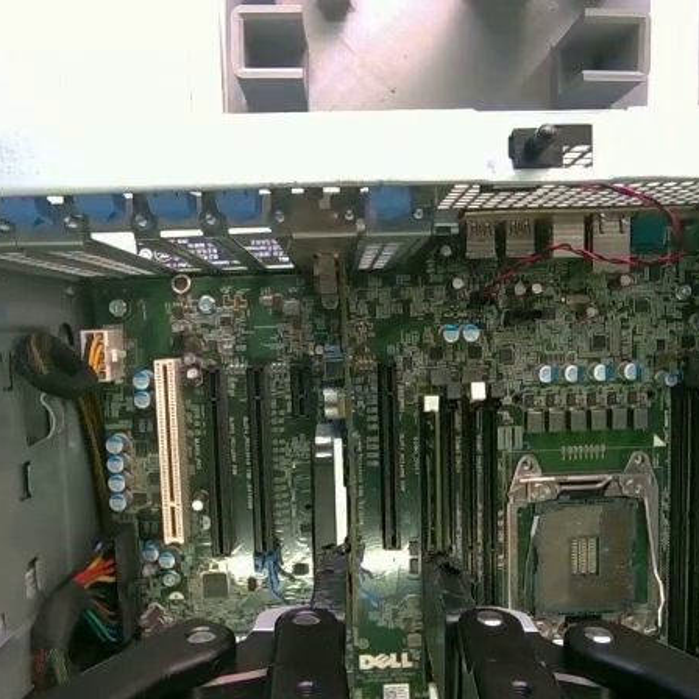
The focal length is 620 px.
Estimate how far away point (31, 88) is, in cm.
30.0
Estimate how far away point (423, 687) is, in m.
0.307
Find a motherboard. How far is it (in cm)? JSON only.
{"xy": [231, 420], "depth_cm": 29.4}
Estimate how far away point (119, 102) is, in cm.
30.0
